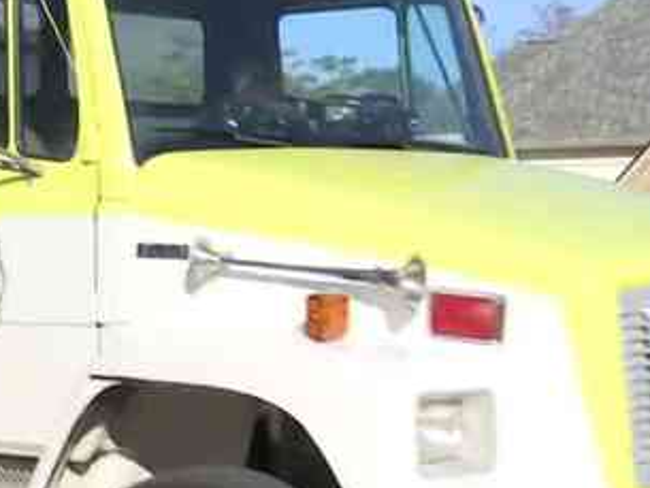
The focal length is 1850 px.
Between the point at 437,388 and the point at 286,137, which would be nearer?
the point at 437,388

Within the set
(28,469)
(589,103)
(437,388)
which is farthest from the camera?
(589,103)

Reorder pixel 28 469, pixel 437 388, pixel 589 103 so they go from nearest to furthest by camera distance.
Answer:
pixel 437 388 < pixel 28 469 < pixel 589 103

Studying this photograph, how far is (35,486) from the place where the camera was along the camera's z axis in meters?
4.94

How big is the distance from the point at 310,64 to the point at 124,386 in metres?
1.21

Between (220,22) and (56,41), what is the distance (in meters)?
0.54

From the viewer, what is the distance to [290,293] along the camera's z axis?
15.2 feet

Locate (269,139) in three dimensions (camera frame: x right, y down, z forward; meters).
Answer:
(-0.16, -0.30, 5.24)

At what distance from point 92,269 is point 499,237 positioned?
3.70 feet

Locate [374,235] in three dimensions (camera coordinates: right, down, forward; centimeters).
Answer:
(12, -2, 459)

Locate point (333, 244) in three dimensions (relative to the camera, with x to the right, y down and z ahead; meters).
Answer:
(0.02, 0.00, 4.61)

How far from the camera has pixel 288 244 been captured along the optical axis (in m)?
4.67

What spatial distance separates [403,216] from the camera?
183 inches

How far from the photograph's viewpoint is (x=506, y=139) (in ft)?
19.9

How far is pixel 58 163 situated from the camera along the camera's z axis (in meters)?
5.06

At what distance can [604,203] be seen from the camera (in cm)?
520

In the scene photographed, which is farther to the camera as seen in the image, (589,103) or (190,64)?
(589,103)

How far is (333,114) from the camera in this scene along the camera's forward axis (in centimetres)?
554

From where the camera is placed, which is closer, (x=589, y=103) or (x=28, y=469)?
(x=28, y=469)

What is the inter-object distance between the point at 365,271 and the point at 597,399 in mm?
627

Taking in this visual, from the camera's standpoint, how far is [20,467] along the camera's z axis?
5.20 m

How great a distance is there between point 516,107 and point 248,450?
18.6m

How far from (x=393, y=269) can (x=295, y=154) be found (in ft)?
2.48
